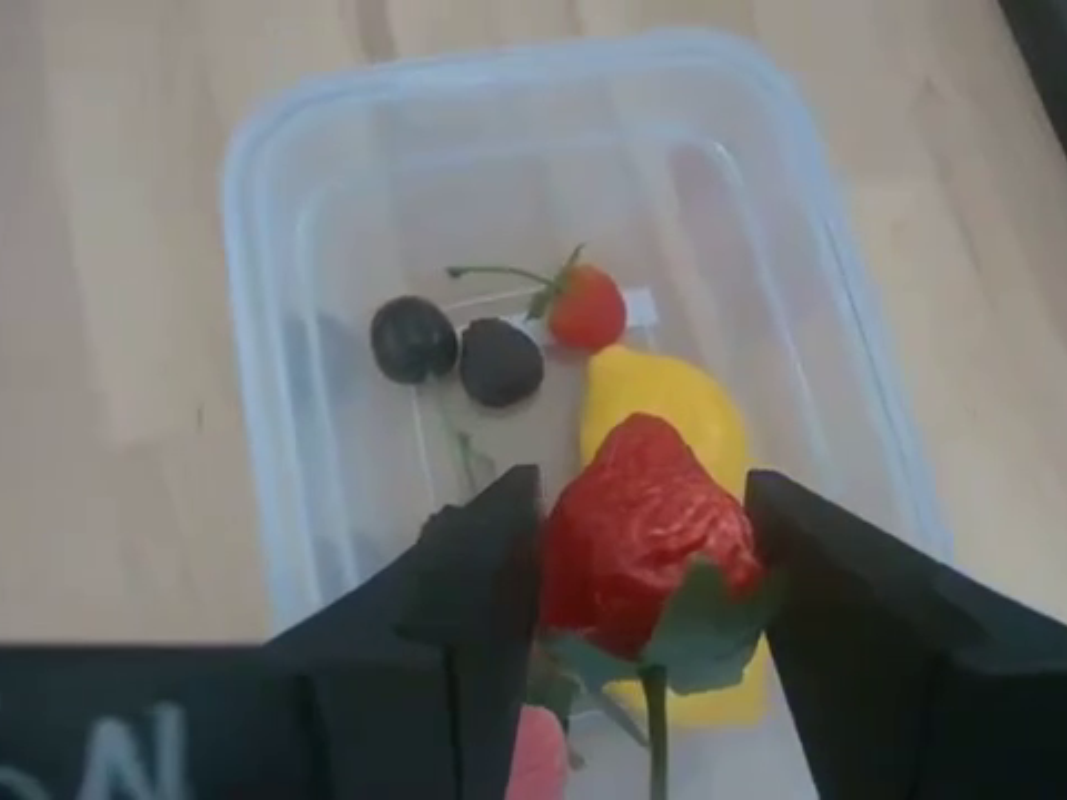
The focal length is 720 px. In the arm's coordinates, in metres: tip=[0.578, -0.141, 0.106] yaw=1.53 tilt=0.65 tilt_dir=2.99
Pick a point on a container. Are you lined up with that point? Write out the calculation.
Container: pixel (632, 145)
Spot straight below the gripper: (647, 515)
Offset right in the picture ≈ 0.017 m (measured parallel to the ground, though from here the point appears left of the landing spot)
Offset up in the picture ≈ 0.140 m
Picture right, in the arm's axes = (cos(yaw), sin(yaw)) = (cos(1.53), sin(1.53)) = (0.041, 0.999)
Picture up, in the arm's axes = (-sin(yaw), cos(yaw)) = (-0.999, 0.041)
Move = offset right · picture right + offset up · picture up = 0.017 · (0.041, 0.999) + 0.140 · (-0.999, 0.041) = (-0.139, 0.023) m
Target = tip + move = (0.578, -0.141) + (-0.139, 0.023) = (0.439, -0.118) m
Length of the move = √((-0.139)² + 0.023²) = 0.141 m
Lined up (within 0.02 m)? 0.141 ≥ 0.02, so no
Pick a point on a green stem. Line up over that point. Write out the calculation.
Green stem: pixel (652, 676)
Spot straight below the gripper: (647, 515)
Offset right in the picture ≈ -0.001 m
Offset up in the picture ≈ -0.022 m
Picture right, in the arm's axes = (cos(yaw), sin(yaw)) = (cos(1.53), sin(1.53)) = (0.041, 0.999)
Picture up, in the arm's axes = (-sin(yaw), cos(yaw)) = (-0.999, 0.041)
Move = offset right · picture right + offset up · picture up = -0.001 · (0.041, 0.999) + (-0.022) · (-0.999, 0.041) = (0.022, -0.002) m
Target = tip + move = (0.578, -0.141) + (0.022, -0.002) = (0.600, -0.143) m
Length of the move = √(0.022² + (-0.002)²) = 0.022 m
Lined up to begin with (within 0.02 m)? 0.022 ≥ 0.02, so no
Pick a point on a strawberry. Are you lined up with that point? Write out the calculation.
Strawberry: pixel (576, 301)
Spot straight below the gripper: (647, 515)
Offset right in the picture ≈ -0.004 m
Offset up in the picture ≈ 0.072 m
Picture right, in the arm's axes = (cos(yaw), sin(yaw)) = (cos(1.53), sin(1.53)) = (0.041, 0.999)
Picture up, in the arm's axes = (-sin(yaw), cos(yaw)) = (-0.999, 0.041)
Move = offset right · picture right + offset up · picture up = -0.004 · (0.041, 0.999) + 0.072 · (-0.999, 0.041) = (-0.072, -0.001) m
Target = tip + move = (0.578, -0.141) + (-0.072, -0.001) = (0.506, -0.142) m
Length of the move = √((-0.072)² + (-0.001)²) = 0.072 m
Lined up (within 0.02 m)? 0.072 ≥ 0.02, so no
